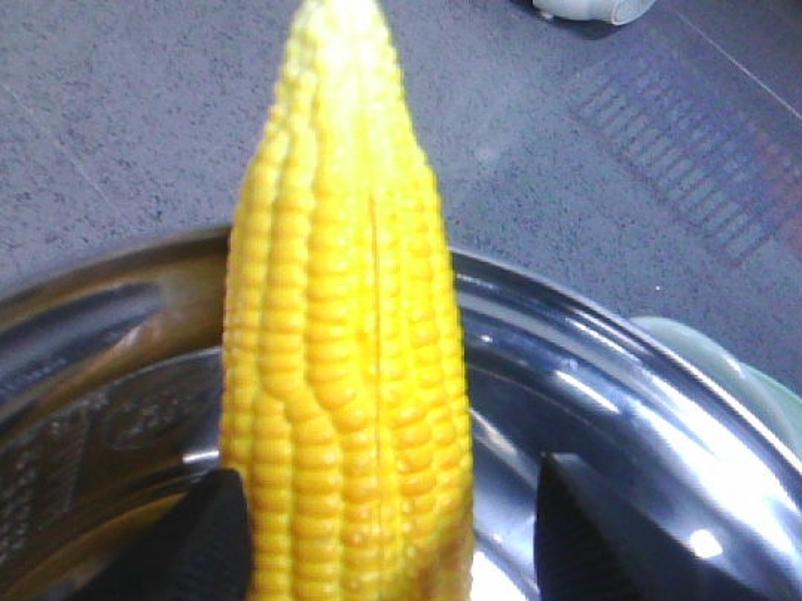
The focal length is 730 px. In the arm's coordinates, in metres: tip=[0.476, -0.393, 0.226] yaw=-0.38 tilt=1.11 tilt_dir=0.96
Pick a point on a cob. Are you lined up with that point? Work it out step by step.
Cob: at (347, 424)
Where the gripper would land if lowered straight down: (392, 506)
Error right in the picture: about -0.012 m
Error up in the picture: about 0.007 m
Picture right, in the arm's axes = (cos(yaw), sin(yaw)) = (cos(-0.38), sin(-0.38)) = (0.929, -0.371)
Picture up, in the arm's axes = (-sin(yaw), cos(yaw)) = (0.371, 0.929)
Move = error right * picture right + error up * picture up = -0.012 * (0.929, -0.371) + 0.007 * (0.371, 0.929) = (-0.009, 0.011) m
Target = tip + move = (0.476, -0.393) + (-0.009, 0.011) = (0.467, -0.382) m
Length of the move = sqrt((-0.009)^2 + 0.011^2) = 0.014 m
Lined up (within 0.02 m)? 0.014 < 0.02, so yes
